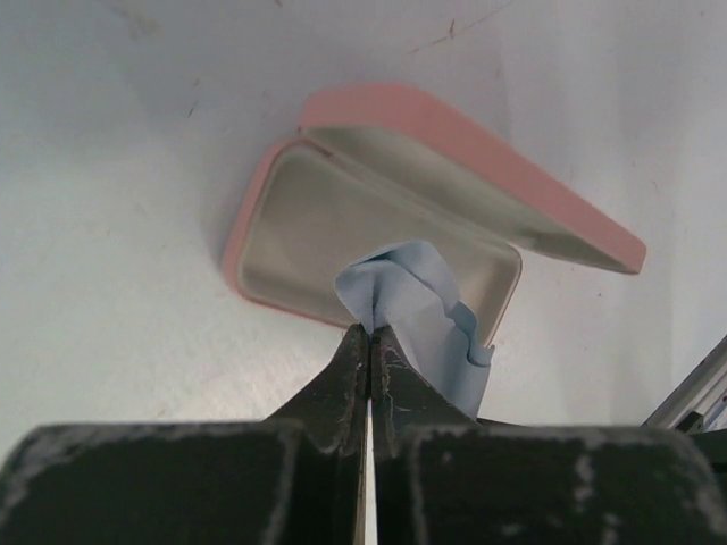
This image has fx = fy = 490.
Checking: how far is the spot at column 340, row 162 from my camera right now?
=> 21.5cm
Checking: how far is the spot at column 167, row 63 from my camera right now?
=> 17.2cm
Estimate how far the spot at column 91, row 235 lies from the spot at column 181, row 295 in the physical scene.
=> 3.9cm
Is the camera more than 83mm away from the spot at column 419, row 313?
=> yes
